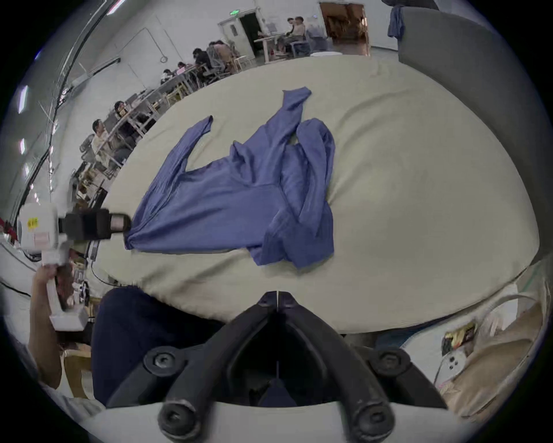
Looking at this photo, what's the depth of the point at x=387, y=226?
From the viewpoint of this photo, the point at x=387, y=226 is 0.204 meters away.
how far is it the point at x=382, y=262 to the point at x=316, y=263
The estimated distance from the point at x=316, y=263 to the point at x=382, y=262 is 0.093 meters.
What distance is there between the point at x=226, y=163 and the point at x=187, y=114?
Measured point to point, the point at x=226, y=163 and the point at x=187, y=114 are 0.685 meters apart.
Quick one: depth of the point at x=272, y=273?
Measured from the camera, the point at x=272, y=273 is 0.222 meters away.
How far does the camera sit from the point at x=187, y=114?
The point at x=187, y=114 appears at a camera distance of 0.686 meters.
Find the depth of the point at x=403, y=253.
The point at x=403, y=253 is at a depth of 0.181 meters.
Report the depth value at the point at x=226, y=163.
From where the picture was taken, the point at x=226, y=163 is about 0.343 meters away.
